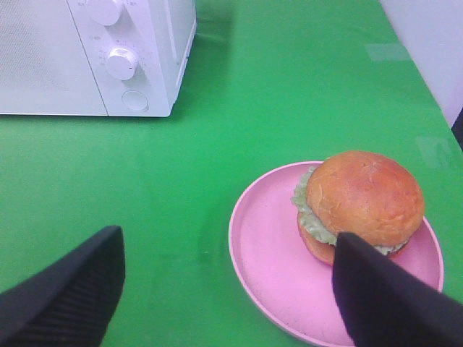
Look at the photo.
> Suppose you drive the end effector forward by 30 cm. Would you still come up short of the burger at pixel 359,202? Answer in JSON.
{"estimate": false}
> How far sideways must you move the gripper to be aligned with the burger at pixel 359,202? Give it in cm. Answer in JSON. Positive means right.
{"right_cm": 11.9}
